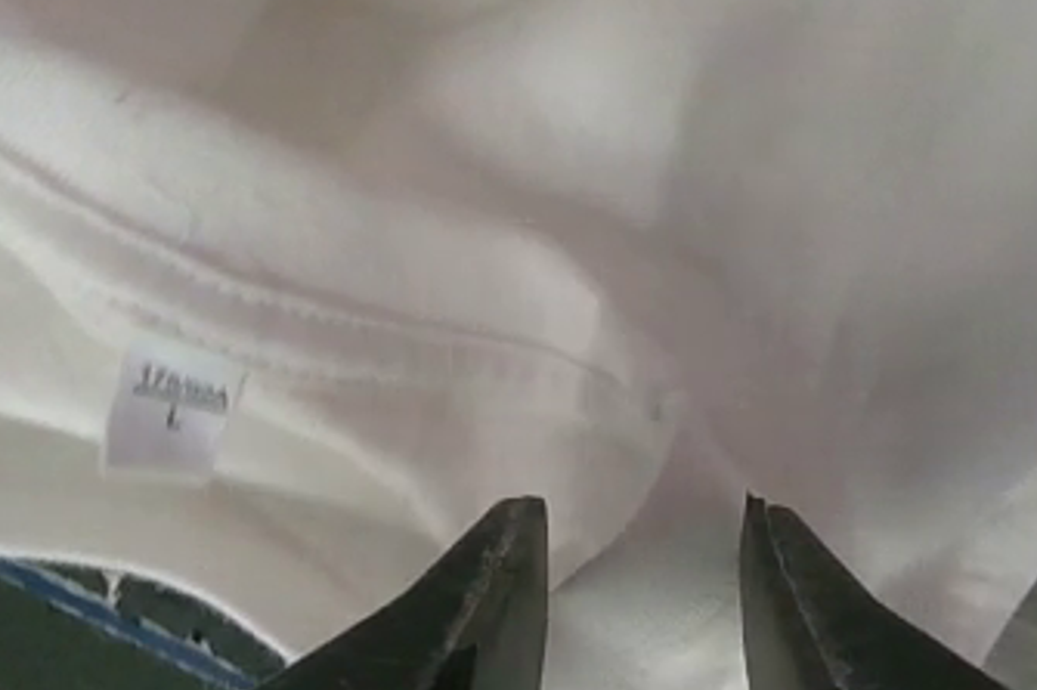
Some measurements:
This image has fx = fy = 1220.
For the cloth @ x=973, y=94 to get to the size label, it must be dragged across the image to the left.
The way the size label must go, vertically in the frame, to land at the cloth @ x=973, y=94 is up.
